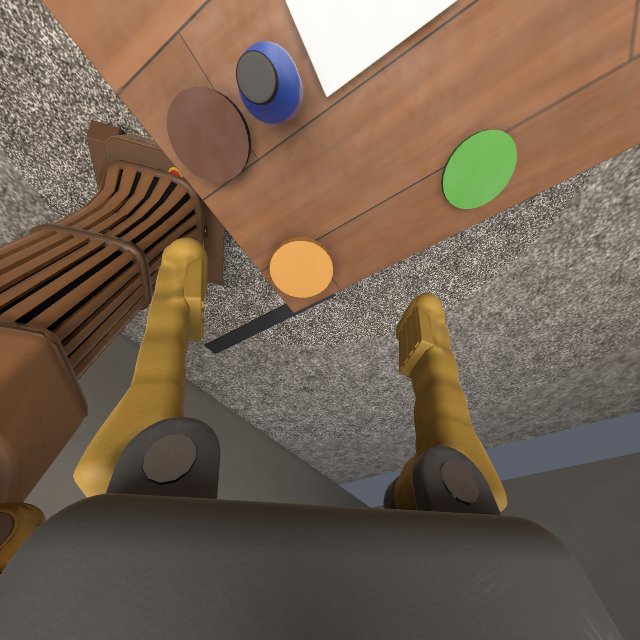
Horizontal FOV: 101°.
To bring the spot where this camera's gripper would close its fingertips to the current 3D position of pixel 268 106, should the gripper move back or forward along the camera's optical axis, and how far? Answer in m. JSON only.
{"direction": "forward", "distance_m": 0.084}

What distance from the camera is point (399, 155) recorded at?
1.201ft

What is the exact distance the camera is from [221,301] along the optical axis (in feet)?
4.83

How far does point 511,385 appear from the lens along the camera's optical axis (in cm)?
202.2

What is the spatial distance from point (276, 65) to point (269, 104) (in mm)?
25

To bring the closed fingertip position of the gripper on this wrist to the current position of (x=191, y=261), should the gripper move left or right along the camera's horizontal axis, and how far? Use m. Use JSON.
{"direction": "left", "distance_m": 0.048}

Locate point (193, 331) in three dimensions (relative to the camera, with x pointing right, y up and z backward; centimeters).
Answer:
(-4.8, -0.4, -9.9)

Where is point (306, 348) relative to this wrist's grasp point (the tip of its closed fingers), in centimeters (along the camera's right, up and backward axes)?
(-8.5, -20.2, -158.3)

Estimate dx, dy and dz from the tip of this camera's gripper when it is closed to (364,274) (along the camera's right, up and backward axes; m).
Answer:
(0.086, 0.069, -0.347)

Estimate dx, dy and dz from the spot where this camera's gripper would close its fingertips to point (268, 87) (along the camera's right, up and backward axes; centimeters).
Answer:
(-3.2, 14.8, -4.9)

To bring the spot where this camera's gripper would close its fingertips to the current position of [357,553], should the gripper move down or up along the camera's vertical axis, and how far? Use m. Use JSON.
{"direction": "down", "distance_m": 0.048}

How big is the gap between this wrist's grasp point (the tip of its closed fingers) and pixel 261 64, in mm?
166

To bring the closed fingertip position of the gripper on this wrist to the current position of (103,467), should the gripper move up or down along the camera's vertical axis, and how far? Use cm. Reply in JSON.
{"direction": "down", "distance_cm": 4.3}

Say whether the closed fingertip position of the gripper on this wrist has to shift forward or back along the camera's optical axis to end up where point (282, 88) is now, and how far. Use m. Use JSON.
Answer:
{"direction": "forward", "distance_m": 0.077}

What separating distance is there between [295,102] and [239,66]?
0.07 meters

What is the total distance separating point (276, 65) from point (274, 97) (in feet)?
0.10

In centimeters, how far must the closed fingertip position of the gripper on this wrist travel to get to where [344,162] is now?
31.5

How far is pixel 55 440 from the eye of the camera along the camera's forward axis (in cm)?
45.6

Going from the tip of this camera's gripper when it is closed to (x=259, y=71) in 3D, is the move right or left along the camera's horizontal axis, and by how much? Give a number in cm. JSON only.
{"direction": "left", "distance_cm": 3.7}

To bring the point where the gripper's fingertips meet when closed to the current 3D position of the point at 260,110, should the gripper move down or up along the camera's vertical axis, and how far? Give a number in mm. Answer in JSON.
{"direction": "up", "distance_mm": 167}
